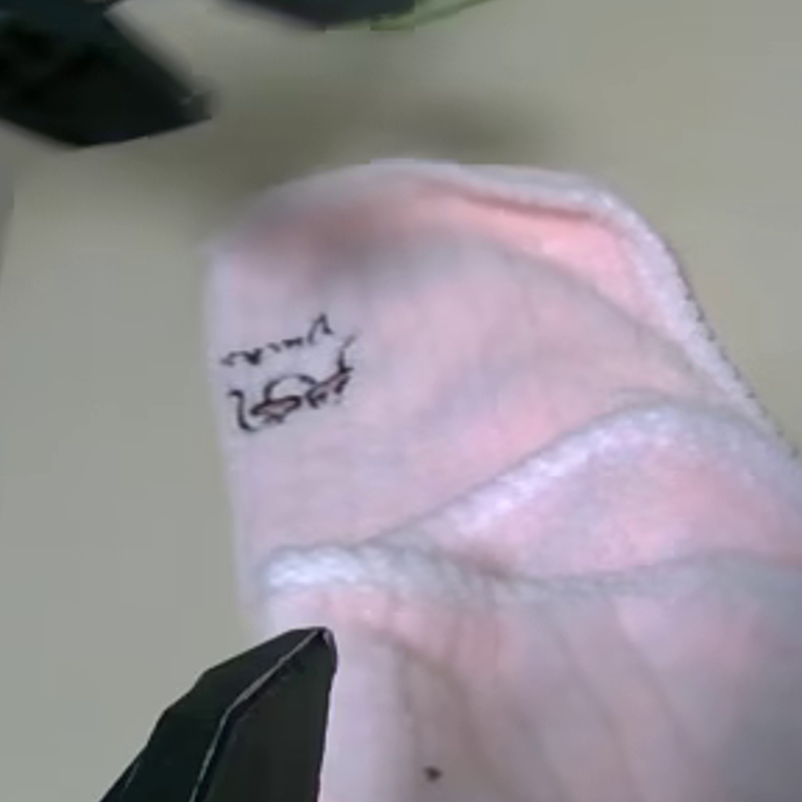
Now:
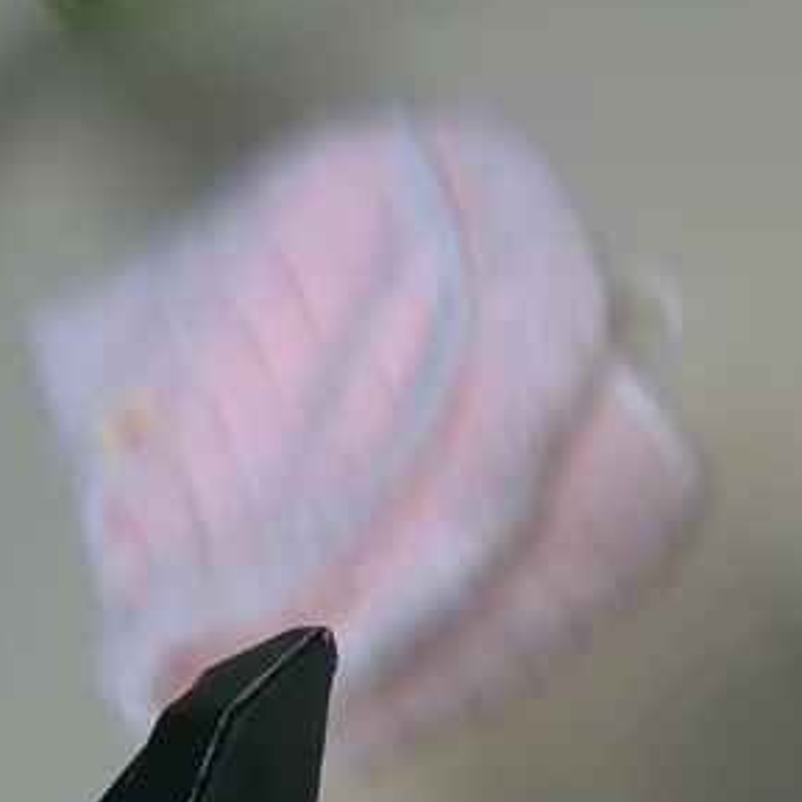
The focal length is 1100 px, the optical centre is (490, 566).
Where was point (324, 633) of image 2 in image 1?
on the gripper
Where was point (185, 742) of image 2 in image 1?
on the gripper
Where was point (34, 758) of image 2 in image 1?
out of view
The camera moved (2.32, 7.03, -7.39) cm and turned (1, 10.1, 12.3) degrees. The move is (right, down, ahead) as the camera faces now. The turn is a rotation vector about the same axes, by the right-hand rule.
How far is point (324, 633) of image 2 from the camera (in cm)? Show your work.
In image 1: it moves with the camera, so can't triangulate
Estimated depth: about 12.5 cm
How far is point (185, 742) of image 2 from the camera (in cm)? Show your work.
In image 1: it moves with the camera, so can't triangulate
Estimated depth: about 9.7 cm
